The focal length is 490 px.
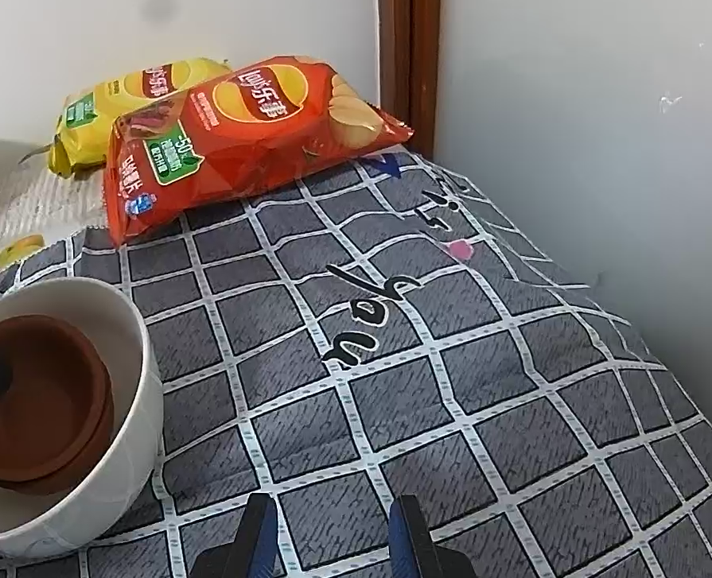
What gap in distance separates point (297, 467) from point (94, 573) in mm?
96

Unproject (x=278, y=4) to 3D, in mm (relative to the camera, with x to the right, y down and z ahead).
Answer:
(-77, -313, 462)

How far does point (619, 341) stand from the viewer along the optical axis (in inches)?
9.37

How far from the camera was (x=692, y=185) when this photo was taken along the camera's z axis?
10.41 inches

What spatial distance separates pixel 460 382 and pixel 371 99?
461mm

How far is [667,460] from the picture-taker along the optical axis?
0.189 meters

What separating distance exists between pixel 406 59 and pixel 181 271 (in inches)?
15.36

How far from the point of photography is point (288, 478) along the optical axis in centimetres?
18.2

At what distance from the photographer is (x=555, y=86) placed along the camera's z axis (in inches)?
14.19

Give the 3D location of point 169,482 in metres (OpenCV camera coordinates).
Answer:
(-0.076, 0.076, 0.176)

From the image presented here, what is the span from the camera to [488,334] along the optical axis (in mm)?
218

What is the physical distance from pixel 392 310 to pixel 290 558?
0.117m

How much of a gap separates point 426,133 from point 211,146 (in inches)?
13.44

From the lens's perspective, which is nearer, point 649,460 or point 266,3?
point 649,460

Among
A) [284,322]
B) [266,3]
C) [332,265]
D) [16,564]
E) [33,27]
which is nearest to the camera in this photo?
[16,564]

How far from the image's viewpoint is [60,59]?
1.311 ft

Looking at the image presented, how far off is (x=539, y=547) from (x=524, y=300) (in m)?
0.120

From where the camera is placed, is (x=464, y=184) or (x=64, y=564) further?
(x=464, y=184)

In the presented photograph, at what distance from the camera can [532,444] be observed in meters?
0.184

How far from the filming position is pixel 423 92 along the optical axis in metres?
0.533

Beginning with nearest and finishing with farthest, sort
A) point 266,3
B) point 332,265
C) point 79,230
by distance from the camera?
point 332,265
point 79,230
point 266,3

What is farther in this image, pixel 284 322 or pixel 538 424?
pixel 284 322

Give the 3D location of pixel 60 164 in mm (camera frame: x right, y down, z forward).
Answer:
(-238, -115, 343)
